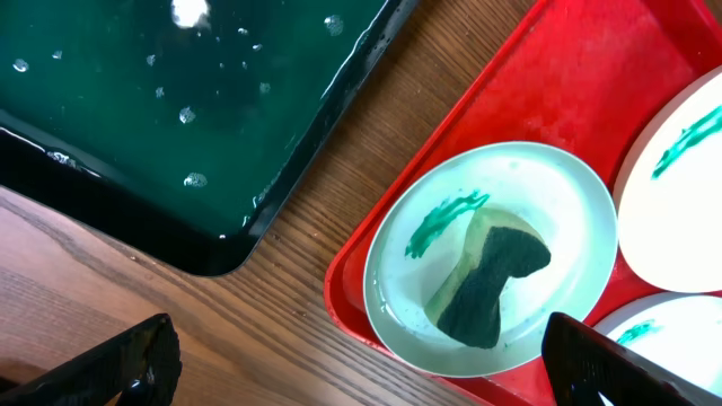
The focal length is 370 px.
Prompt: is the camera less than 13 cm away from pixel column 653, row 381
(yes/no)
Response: yes

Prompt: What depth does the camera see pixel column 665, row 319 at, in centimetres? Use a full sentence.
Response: The camera is separated from pixel column 665, row 319 by 31.9 cm.

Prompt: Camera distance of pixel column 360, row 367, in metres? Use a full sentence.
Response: Pixel column 360, row 367 appears at a camera distance of 0.292 m.

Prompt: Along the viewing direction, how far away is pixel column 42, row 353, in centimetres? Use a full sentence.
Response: Pixel column 42, row 353 appears at a camera distance of 25.1 cm.

